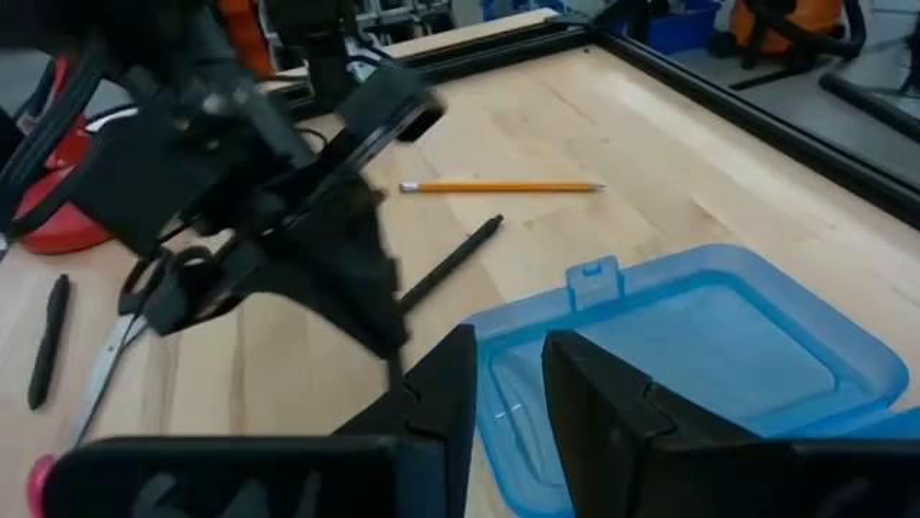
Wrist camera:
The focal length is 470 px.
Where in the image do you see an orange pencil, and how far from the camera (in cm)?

(500, 186), 43 centimetres

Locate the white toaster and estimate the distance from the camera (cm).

no white toaster visible

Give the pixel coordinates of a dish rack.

not in the image

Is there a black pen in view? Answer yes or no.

yes

